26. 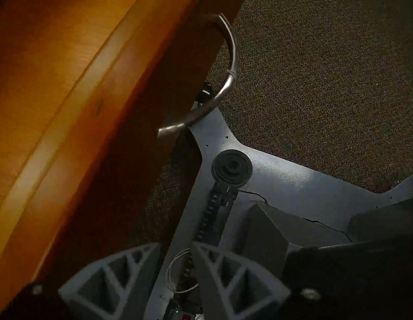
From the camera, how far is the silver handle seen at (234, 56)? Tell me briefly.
It's roughly 16.6 centimeters from the lens.
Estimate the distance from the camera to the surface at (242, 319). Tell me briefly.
Estimated at 6.6 centimeters.
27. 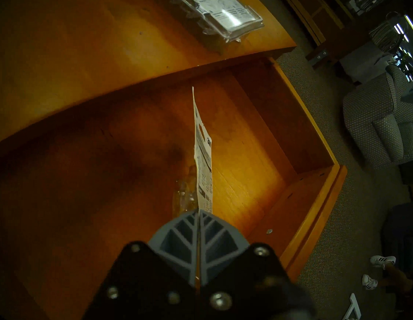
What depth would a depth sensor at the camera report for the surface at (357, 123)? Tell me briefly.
Depth: 154.1 centimeters.
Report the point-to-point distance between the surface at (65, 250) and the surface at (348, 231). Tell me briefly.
The distance is about 182.4 centimeters.
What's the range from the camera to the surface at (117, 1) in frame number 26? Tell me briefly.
I'd estimate 23.8 centimeters.
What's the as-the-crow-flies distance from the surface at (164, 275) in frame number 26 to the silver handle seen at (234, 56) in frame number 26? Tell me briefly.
I get 48.7 centimeters.
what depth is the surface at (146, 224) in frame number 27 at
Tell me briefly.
Somewhere near 19.4 centimeters.
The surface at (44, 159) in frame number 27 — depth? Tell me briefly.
Depth: 16.0 centimeters.
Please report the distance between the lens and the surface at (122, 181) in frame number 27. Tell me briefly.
About 19.5 centimeters from the camera.
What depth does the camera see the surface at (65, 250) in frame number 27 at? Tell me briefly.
I'd say 14.8 centimeters.
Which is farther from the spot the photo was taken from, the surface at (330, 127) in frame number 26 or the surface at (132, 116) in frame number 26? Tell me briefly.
The surface at (330, 127) in frame number 26, it's more distant.
